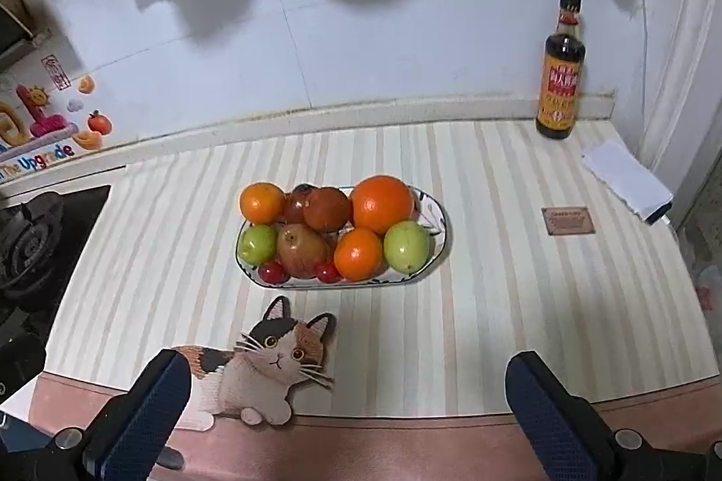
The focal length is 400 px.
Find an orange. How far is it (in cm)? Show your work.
Location: (383, 201)
Edges: (352, 205), (414, 205)
Span in pixels = 414 - 352 = 62 px
Real span ≈ 7.5 cm
Distance = focal length × real span / span in pixels = 400 × 7.5 / 62 = 48.4 cm
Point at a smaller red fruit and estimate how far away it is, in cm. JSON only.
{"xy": [325, 271], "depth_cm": 47.1}
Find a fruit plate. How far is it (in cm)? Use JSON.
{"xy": [430, 213], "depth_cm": 51.8}
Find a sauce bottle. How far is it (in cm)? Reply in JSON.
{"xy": [566, 52], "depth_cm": 46.5}
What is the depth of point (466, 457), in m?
0.352
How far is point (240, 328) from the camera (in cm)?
49.0
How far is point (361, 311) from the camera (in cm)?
47.5
